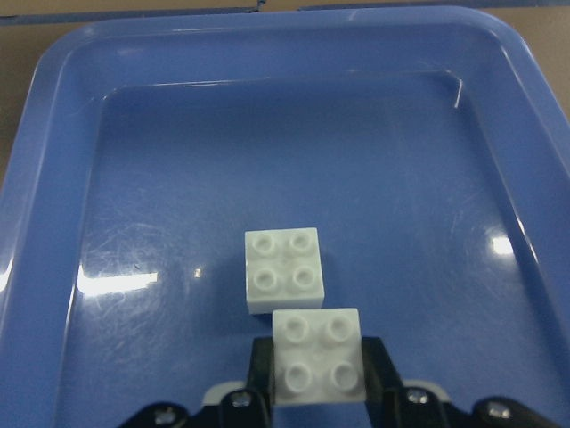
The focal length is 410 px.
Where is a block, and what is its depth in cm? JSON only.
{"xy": [283, 274], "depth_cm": 17.3}
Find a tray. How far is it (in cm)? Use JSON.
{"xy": [401, 131], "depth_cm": 23.7}
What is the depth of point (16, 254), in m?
0.168
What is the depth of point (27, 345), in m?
0.164
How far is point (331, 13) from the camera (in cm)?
23.9
